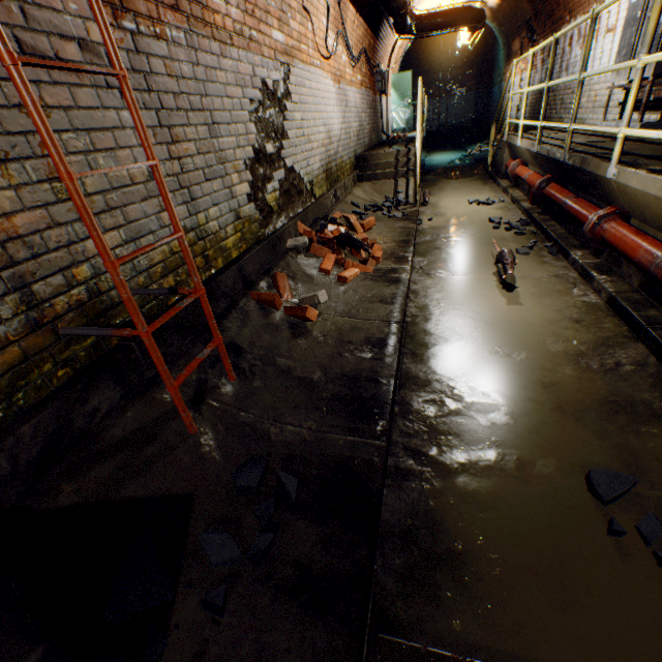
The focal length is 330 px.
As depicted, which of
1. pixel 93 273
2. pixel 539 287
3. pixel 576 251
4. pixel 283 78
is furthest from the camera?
pixel 283 78

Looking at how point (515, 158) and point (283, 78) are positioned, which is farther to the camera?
point (515, 158)

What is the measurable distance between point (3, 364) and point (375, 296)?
262 centimetres

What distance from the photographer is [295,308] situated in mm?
2748

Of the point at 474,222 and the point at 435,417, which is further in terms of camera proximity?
the point at 474,222

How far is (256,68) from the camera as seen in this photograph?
10.5 feet

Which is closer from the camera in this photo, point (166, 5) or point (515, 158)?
point (166, 5)

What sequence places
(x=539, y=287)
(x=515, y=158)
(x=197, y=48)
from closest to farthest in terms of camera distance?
(x=197, y=48) < (x=539, y=287) < (x=515, y=158)

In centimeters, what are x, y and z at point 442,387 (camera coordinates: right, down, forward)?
(75, 38, 224)

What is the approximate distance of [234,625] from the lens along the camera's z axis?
115cm

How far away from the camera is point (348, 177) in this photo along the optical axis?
22.0ft

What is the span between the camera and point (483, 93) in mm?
17844

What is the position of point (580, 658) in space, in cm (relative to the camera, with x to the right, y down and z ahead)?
(82, 107, 108)

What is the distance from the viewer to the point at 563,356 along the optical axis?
234cm

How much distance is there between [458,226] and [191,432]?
16.5 ft

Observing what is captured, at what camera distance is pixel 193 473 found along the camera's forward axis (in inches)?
62.3

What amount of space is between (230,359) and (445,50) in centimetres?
2239

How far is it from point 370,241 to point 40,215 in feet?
11.3

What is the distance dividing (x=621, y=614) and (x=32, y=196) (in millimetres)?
2812

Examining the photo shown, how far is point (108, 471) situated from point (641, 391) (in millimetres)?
2912

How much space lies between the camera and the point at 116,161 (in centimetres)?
182

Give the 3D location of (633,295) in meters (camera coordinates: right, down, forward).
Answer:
(2.42, -0.29, 2.65)

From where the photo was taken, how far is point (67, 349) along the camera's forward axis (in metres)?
1.60
